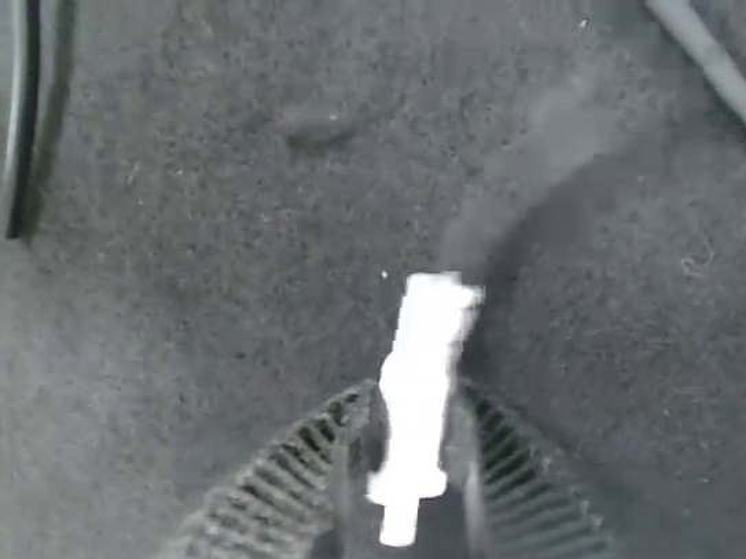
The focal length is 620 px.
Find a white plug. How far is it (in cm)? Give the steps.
Pixel: (427, 338)
Edges: (391, 546), (443, 272)
Apparent size = √((443 - 391)² + (546 - 272)²) = 279 px
Real size ≈ 5.3 cm
Depth = focal length × real size / apparent size = 620 × 5.3 / 279 = 11.8 cm
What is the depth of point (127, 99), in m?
0.126
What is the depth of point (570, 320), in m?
0.119
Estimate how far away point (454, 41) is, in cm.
11.2
